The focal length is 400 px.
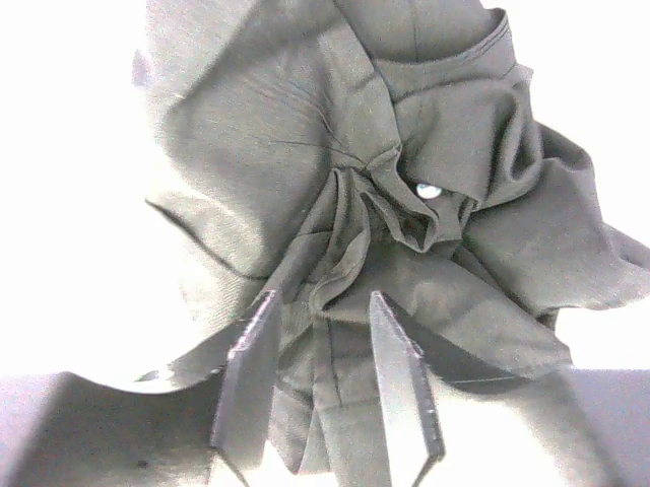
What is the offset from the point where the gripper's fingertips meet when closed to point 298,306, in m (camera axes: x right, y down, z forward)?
(-0.014, 0.011, 0.053)

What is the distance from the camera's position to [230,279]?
7.42 inches

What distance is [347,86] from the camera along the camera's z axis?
0.608 ft

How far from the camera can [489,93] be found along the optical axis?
0.187m

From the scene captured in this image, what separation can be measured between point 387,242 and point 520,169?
0.246 ft

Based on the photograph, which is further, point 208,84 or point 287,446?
point 287,446

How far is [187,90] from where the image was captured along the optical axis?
159mm

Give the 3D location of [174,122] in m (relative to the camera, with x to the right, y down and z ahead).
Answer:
(-0.064, -0.052, 0.164)

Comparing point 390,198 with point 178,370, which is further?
point 390,198

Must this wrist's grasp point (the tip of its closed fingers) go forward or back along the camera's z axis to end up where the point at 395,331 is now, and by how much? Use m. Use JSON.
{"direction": "back", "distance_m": 0.045}

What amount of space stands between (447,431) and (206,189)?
0.143m

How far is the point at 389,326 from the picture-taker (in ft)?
0.371

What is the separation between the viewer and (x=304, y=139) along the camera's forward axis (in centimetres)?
18.6

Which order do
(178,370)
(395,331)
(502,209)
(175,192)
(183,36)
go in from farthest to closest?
1. (502,209)
2. (175,192)
3. (183,36)
4. (395,331)
5. (178,370)

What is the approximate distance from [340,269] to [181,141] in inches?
3.76

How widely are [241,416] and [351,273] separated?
0.381 ft

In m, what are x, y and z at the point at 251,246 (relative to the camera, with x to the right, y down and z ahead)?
(-0.036, -0.001, 0.183)

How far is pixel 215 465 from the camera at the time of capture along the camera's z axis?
0.072 m

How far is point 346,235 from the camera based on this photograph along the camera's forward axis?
208 millimetres

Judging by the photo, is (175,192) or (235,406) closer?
(235,406)

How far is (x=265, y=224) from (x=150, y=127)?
0.062 metres

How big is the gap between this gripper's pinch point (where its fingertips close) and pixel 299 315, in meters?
0.058

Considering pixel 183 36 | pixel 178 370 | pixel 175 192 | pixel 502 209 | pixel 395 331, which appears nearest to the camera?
pixel 178 370

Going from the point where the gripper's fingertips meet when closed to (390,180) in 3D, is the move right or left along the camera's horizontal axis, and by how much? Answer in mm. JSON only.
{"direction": "right", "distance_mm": 32}

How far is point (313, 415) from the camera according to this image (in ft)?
0.627

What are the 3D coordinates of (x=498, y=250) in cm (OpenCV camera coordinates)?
(8.6, 0.1, 20.1)

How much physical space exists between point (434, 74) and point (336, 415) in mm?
165
